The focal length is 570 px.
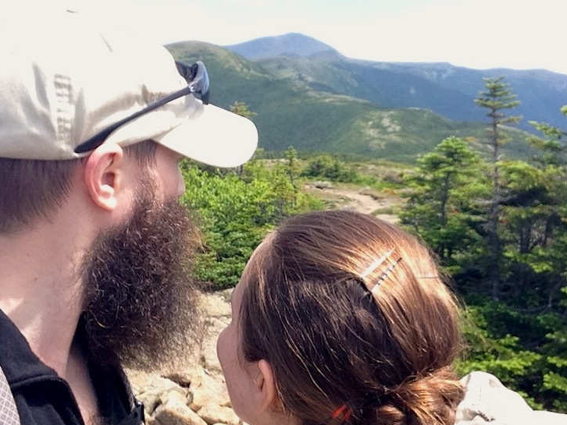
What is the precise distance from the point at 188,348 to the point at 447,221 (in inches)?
339

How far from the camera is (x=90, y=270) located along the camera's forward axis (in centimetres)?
155

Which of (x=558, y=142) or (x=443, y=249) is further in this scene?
(x=443, y=249)

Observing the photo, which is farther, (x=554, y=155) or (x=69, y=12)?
(x=554, y=155)

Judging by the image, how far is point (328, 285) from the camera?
1182 millimetres

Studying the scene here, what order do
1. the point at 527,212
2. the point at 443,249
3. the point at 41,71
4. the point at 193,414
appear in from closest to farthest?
the point at 41,71
the point at 193,414
the point at 527,212
the point at 443,249

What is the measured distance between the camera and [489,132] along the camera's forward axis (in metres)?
9.32

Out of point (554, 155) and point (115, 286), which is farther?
point (554, 155)

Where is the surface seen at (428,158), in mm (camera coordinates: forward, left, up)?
(9713, -2491, 925)

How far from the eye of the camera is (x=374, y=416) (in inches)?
45.4

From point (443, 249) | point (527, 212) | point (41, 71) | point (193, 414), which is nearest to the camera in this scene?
point (41, 71)

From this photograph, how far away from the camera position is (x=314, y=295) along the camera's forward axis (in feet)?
3.90

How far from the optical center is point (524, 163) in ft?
28.3

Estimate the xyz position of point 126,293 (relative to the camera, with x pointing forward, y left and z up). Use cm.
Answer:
(161, 43, -23)

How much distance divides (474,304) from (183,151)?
8315 mm

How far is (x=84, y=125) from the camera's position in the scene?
141 centimetres

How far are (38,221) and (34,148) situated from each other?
7.3 inches

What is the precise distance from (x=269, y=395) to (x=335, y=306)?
0.93 ft

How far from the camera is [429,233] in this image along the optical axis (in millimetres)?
9616

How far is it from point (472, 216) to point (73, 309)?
862 centimetres

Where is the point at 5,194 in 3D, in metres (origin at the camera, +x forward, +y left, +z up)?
(1.43, 0.67, 0.04)

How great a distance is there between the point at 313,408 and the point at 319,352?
0.43ft

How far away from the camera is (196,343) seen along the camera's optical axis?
204 centimetres
